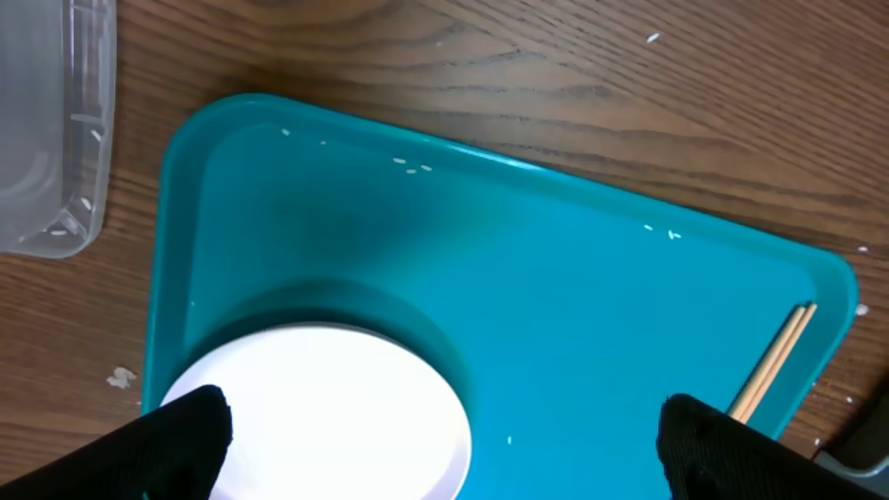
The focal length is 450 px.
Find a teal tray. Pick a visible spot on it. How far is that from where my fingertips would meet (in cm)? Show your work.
Where the fingertips would meet: at (441, 410), depth: about 9.5 cm
Teal tray: at (588, 300), depth: about 27.6 cm
Ahead = object depth - fingertip depth = 27.6 - 9.5 = 18.1 cm
Right of the fingertips: about 8.8 cm
Down from the fingertips: about -0.3 cm
Straight-line distance = sqrt(ahead^2 + right^2 + down^2) = sqrt(18.1^2 + 8.8^2 + (-0.3)^2) = 20.1 cm
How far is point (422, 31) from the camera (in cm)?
21.6
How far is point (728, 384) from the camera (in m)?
0.311
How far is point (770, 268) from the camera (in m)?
0.282
